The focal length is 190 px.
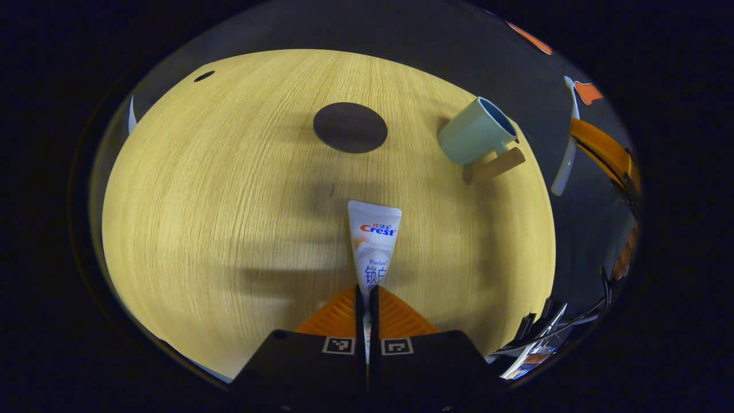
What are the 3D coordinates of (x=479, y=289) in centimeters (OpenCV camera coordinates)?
(14.7, 11.9, 18.6)

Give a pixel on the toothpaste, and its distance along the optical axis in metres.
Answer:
(373,243), 0.144 metres

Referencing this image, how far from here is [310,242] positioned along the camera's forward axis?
0.146 metres

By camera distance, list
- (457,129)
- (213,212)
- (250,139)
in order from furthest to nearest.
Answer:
(457,129) > (250,139) > (213,212)

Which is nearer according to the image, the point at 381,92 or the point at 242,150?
the point at 242,150

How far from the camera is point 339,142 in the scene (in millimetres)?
182

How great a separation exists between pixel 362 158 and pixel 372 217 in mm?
78

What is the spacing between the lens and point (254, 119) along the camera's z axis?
0.159m

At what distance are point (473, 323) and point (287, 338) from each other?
0.765ft

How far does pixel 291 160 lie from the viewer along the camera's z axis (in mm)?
161

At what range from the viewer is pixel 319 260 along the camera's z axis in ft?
0.472

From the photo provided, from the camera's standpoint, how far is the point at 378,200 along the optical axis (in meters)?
0.177

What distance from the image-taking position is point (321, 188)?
6.42 inches

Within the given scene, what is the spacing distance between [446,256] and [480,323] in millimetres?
142

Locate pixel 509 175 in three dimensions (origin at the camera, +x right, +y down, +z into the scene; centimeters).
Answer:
(29.5, -8.1, 29.1)

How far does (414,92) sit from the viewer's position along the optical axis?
0.879 feet

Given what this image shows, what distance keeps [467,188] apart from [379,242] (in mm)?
165

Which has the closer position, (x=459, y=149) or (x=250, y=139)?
(x=250, y=139)
